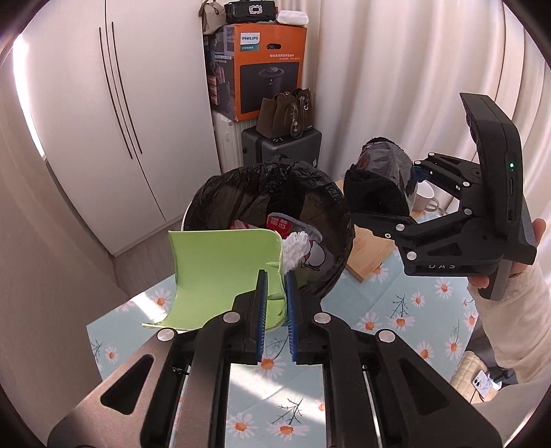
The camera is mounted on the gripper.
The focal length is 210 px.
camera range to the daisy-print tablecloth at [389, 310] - 0.369 m.
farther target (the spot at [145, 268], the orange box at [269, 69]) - The spot at [145, 268].
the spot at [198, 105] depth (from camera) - 1.033 m.
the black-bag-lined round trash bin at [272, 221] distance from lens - 0.406 m.
